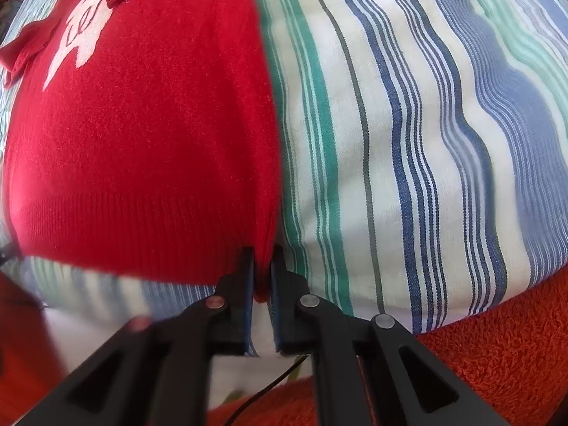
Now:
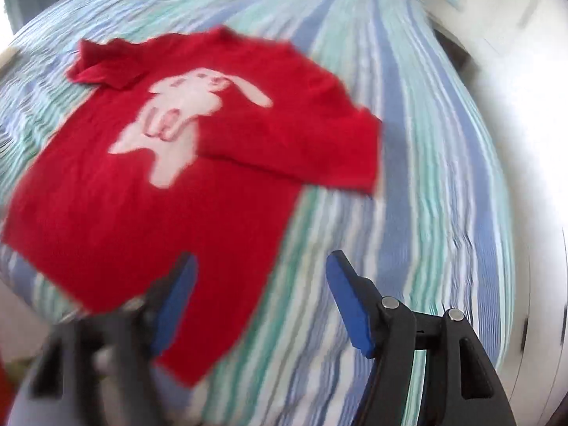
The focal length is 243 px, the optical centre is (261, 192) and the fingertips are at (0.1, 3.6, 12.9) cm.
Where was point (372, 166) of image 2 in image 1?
out of view
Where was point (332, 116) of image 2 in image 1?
out of view
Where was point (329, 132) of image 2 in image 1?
out of view
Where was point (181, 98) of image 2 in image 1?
out of view
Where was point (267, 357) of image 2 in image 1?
[328, 149]
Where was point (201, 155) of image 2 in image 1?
[117, 4]
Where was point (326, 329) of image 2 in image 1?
[411, 67]
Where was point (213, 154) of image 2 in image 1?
out of view
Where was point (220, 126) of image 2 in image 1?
out of view
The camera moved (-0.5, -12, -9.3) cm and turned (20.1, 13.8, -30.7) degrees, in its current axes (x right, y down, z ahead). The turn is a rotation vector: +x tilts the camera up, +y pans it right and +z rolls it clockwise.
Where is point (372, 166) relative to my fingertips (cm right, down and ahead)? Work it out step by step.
Match in image 1: out of view, so can't triangulate
Depth: about 29.1 cm
Right of the camera: about 14.5 cm
Down from the camera: about -3.4 cm
From the fingertips = (right, down, depth) - fingertips = (14.5, -3.4, 29.1) - (0.1, 3.6, 12.9) = (14.4, -7.0, 16.2) cm
If I closed now, would that point be between the fingertips? no
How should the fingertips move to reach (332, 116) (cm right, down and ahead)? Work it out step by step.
Match in image 1: out of view, so can't triangulate
Depth: about 31.8 cm
Right of the camera: about 10.0 cm
Down from the camera: about -10.7 cm
From the fingertips = (right, down, depth) - fingertips = (10.0, -10.7, 31.8) - (0.1, 3.6, 12.9) = (9.9, -14.3, 18.9) cm
If I closed now, would that point be between the fingertips? no
